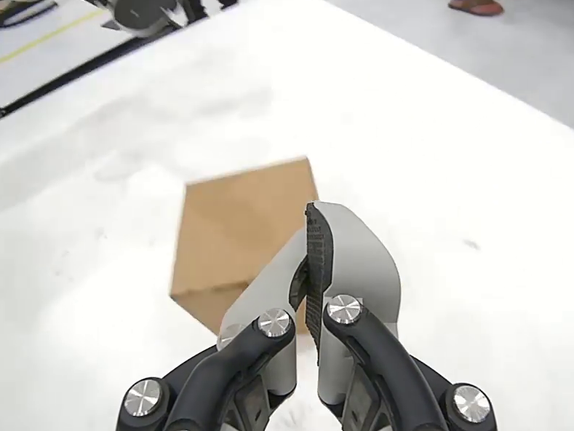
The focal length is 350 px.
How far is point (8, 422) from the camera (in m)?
0.236
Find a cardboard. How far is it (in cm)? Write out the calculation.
Location: (236, 222)
Edges: (172, 297), (278, 164)
Size in the image = sqrt((278 - 172)**2 + (297 - 164)**2) = 170 px
True size ~ 9.4 cm
Distance from the camera = focal length * true size / size in the image = 350 * 9.4 / 170 = 19.4 cm
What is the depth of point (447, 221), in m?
0.266
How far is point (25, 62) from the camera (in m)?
2.391
